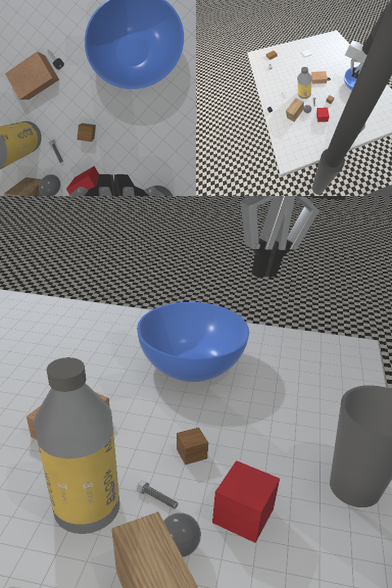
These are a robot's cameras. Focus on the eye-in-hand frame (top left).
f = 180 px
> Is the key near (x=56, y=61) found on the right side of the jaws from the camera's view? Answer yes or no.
No.
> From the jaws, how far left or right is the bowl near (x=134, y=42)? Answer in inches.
right: 2.0
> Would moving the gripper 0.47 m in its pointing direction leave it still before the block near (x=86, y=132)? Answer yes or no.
No.
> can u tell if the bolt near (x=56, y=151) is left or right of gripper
left
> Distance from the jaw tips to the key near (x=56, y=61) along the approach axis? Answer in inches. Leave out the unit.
8.8
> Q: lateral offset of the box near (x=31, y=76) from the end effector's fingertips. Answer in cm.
left: 14.0
